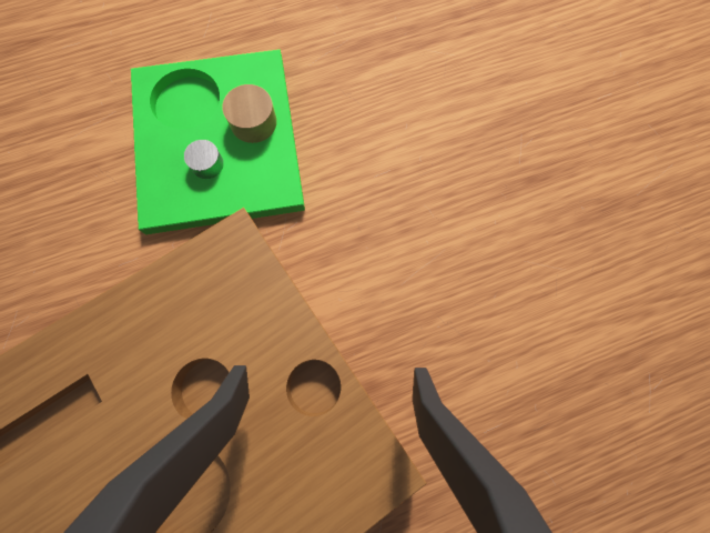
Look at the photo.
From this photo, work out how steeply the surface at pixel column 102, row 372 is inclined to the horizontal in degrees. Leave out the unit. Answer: 0
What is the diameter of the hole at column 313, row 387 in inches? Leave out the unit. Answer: 1
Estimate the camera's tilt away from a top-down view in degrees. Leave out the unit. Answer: 14
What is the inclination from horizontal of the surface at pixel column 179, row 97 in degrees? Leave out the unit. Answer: 0
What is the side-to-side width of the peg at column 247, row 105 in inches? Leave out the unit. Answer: 1
